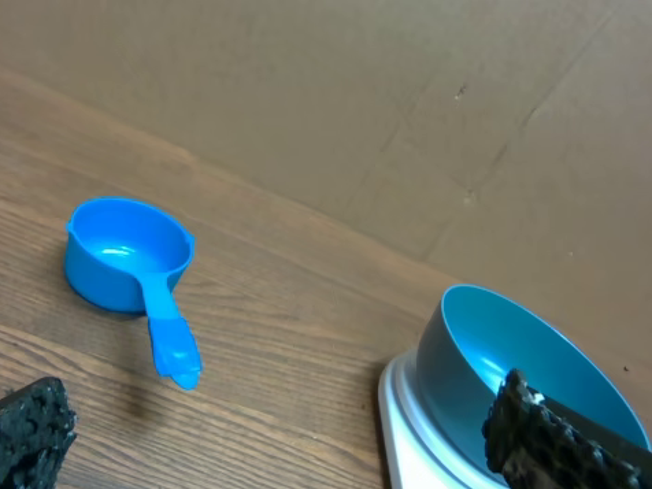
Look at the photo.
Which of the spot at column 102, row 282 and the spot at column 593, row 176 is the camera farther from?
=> the spot at column 593, row 176
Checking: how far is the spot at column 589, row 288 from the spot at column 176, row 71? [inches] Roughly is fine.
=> 27 in
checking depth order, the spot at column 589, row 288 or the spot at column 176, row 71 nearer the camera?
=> the spot at column 176, row 71
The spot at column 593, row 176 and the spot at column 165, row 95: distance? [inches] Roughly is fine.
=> 23 in
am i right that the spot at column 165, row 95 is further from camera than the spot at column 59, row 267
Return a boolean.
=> true
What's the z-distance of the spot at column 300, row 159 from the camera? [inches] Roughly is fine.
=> 24 in
